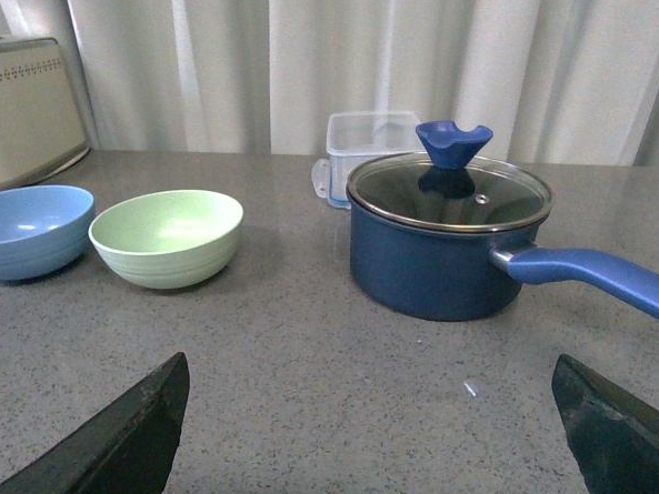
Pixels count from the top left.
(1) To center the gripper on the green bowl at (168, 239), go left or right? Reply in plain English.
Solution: Left for the green bowl at (168, 239).
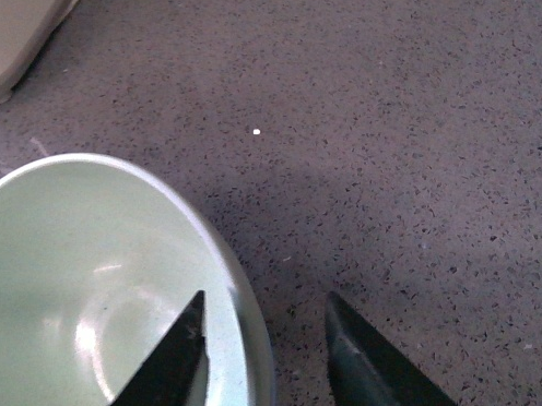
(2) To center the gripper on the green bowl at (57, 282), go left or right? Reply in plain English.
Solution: Left for the green bowl at (57, 282).
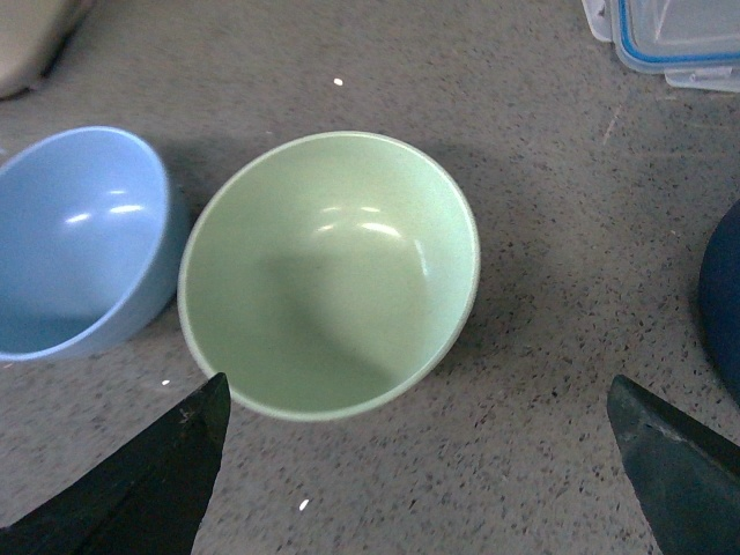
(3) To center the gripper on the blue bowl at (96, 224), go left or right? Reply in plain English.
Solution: Left for the blue bowl at (96, 224).
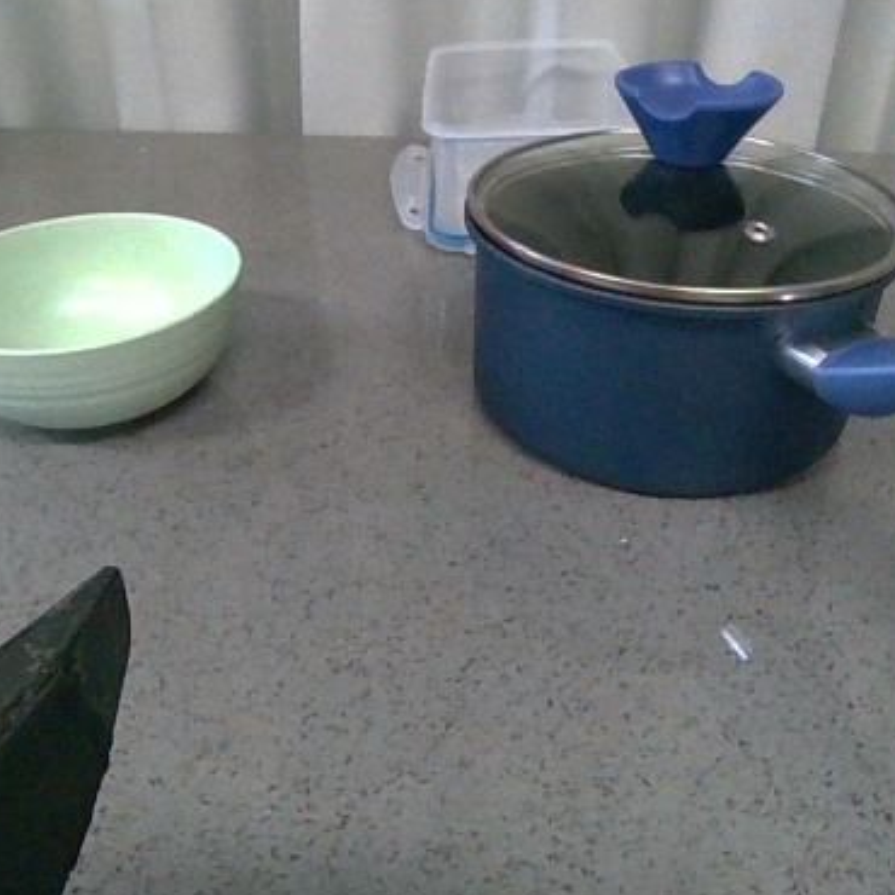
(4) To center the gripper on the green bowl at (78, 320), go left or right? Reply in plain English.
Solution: Left for the green bowl at (78, 320).
